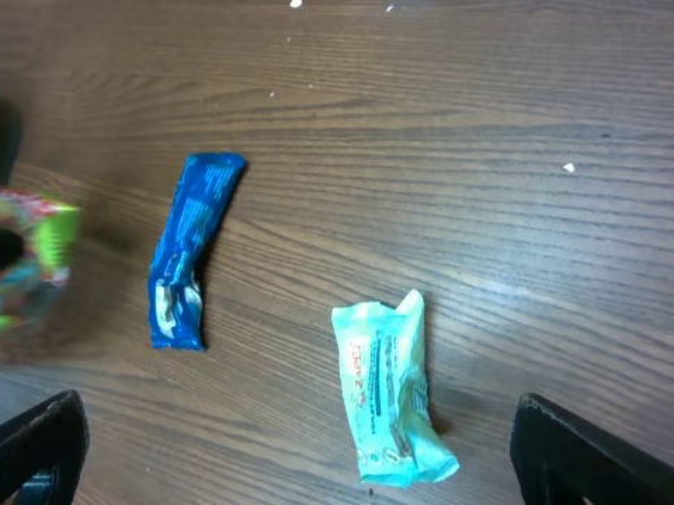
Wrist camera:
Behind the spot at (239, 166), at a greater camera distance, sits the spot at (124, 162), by 6.2 cm.
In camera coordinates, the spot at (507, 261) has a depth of 32.8 cm.
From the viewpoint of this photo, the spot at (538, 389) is 31.2 cm away.
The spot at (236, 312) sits 39.2 cm from the camera.
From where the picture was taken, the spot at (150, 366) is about 41.5 cm away.
